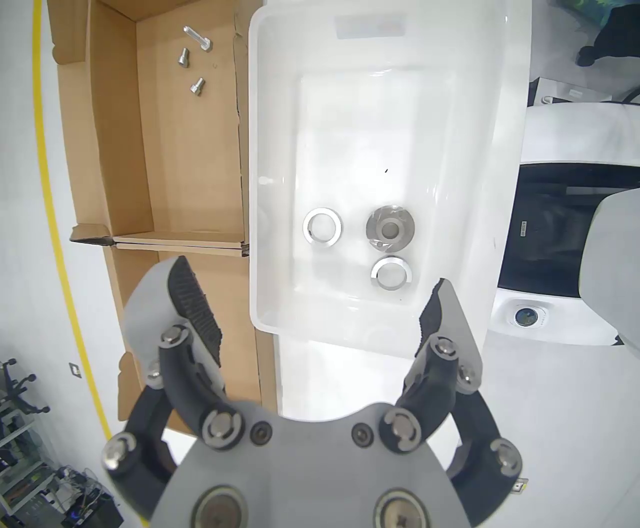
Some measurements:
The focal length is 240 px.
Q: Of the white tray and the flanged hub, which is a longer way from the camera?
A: The flanged hub
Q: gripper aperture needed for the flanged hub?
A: ~0.056 metres
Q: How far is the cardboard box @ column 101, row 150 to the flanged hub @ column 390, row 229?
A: ~0.390 metres
